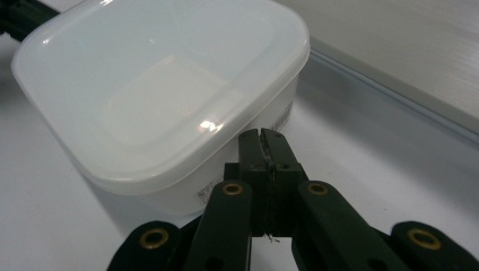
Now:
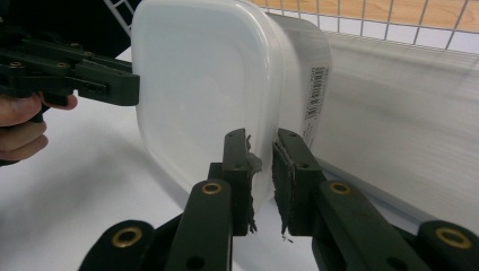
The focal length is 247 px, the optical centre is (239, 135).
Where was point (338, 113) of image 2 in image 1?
[374, 17]
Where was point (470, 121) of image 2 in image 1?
out of view
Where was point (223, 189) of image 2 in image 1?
on the gripper
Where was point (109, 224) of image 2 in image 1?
[70, 108]
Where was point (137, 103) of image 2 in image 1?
moved
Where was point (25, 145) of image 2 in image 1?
out of view
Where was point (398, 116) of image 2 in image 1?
[444, 26]
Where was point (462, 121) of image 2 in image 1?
out of view
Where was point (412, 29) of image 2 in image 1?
out of view
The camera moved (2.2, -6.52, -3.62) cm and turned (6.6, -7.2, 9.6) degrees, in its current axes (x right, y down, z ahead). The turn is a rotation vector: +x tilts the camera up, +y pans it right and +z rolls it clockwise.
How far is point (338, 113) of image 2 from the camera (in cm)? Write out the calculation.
Match in image 1: (374, 17)
Lens distortion: small
Corrected for the turn = (374, 17) rotated by (-6.6, 7.2, -9.6) degrees = (388, 20)
Shift in y = 20 - 113 = -93 px
Pixels from centre = 20 - 135 = -115 px
Depth = (focal length × move down - pixels from centre × move ahead) / shift = (247 × (-6.52) - (-115) × (-3.62)) / (-93) = (-1610.44 - 416.3) / (-93) = -2026.74 / (-93) = 21.8 cm
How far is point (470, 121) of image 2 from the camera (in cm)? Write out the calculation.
Match in image 1: out of view, so can't triangulate
Depth ≈ 17.5 cm
